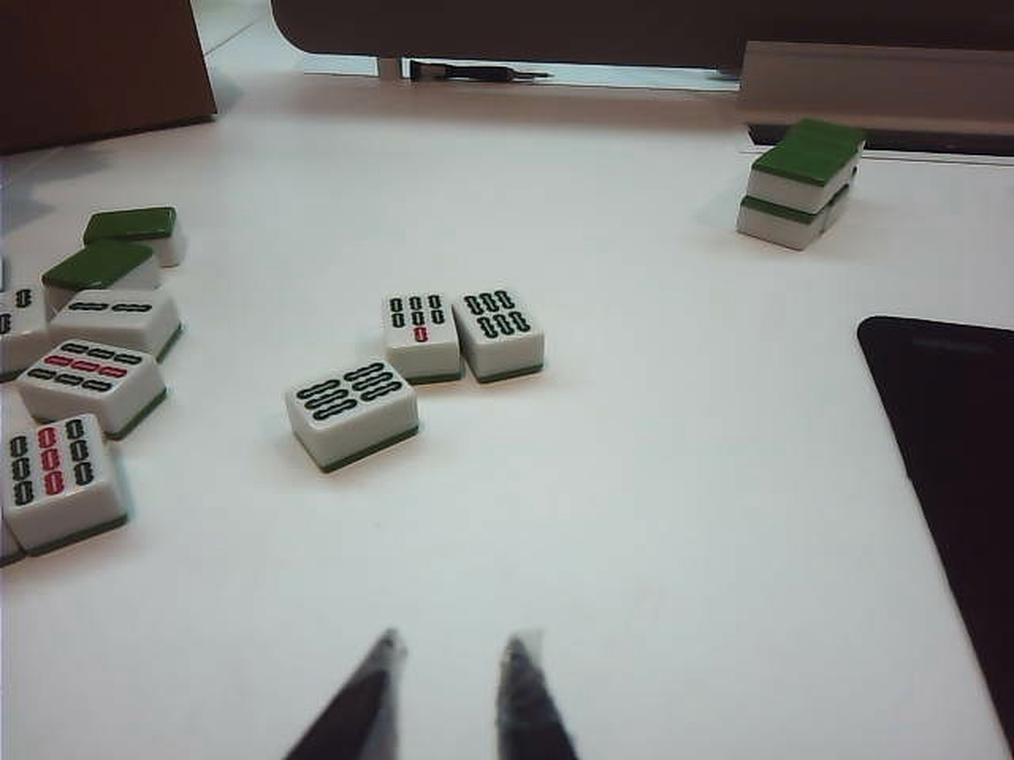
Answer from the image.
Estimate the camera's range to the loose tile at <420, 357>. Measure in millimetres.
320 mm
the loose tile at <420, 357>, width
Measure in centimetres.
3.1 cm
